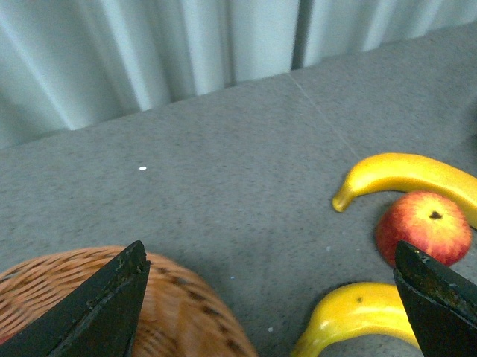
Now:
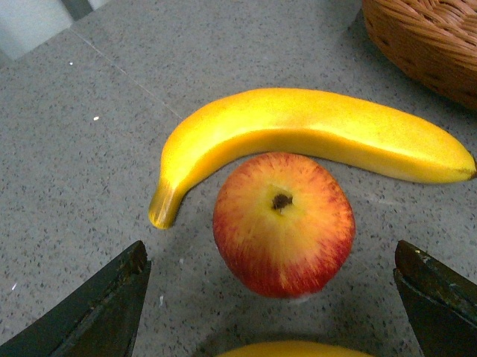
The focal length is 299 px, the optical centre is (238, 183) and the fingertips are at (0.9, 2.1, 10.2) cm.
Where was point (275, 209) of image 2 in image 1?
[432, 217]
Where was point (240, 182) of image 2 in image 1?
[415, 198]
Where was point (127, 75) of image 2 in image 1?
[323, 115]
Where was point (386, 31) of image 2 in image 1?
out of view
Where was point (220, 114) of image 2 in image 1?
[395, 161]
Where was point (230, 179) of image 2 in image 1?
[409, 195]
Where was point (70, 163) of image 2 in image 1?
[282, 154]
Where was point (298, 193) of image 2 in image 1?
[446, 215]
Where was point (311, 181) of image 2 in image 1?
[454, 212]
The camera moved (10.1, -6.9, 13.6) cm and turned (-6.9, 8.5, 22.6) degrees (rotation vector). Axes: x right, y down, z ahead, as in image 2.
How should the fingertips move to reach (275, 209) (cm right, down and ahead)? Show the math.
Same point in image 1: (432, 217)
Lens distortion: small
With the camera's turn undone = (432, 217) rotated by (6.9, -8.5, -22.6) degrees = (368, 117)
Disparity in x = 368 - 275 = 93 px
Pixels from centre = 368 - 238 = 130 px
Depth = (focal length × move right - pixels from centre × move ahead) / disparity = (299 × 10.1 - 130 × 13.6) / 93 = (3019.9 - 1768) / 93 = 1251.9 / 93 = 13.5 cm
Right of the camera = (x - centre x) × depth / focal length = (275 - 238) × 13.5 / 299 = 1.7 cm
Down from the camera = (y - centre y) × depth / focal length = (209 - 183) × 13.5 / 299 = 1.2 cm
Offset = (right, down, depth) - fingertips = (1.7, 1.2, 13.5) - (0.9, 2.1, 10.2) = (0.8, -0.9, 3.3) cm
Between the fingers? no
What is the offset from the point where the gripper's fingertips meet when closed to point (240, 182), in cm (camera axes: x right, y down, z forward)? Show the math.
Same point in image 1: (415, 198)
Lens distortion: small
With the camera's turn undone = (415, 198) rotated by (6.9, -8.5, -22.6) degrees = (349, 106)
Disparity in x = 349 - 240 = 109 px
Pixels from centre = 349 - 238 = 111 px
Depth = (focal length × move right - pixels from centre × move ahead) / disparity = (299 × 10.1 - 111 × 13.6) / 109 = (3019.9 - 1509.6) / 109 = 1510.3 / 109 = 13.9 cm
Right of the camera = (x - centre x) × depth / focal length = (240 - 238) × 13.9 / 299 = 0.1 cm
Down from the camera = (y - centre y) × depth / focal length = (182 - 183) × 13.9 / 299 = 0.0 cm
Offset = (right, down, depth) - fingertips = (0.1, 0.0, 13.9) - (0.9, 2.1, 10.2) = (-0.8, -2.1, 3.7) cm
Between the fingers? no
